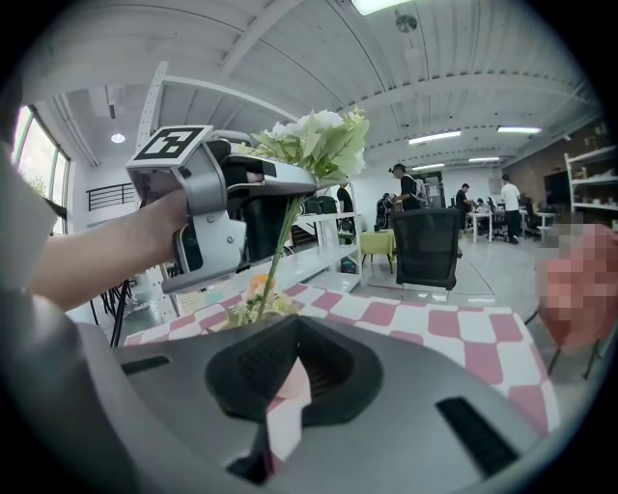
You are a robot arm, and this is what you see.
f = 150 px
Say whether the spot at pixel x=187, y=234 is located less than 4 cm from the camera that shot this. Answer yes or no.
no

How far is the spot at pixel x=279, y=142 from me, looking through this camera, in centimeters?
That's 17.8 cm.

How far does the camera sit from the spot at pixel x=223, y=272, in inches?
Looks like 3.7 in.

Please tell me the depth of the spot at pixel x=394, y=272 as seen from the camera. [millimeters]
That's 2171 mm.

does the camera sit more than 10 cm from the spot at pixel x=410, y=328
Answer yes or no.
yes

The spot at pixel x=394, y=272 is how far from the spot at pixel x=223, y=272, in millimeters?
Approximately 2634 mm.

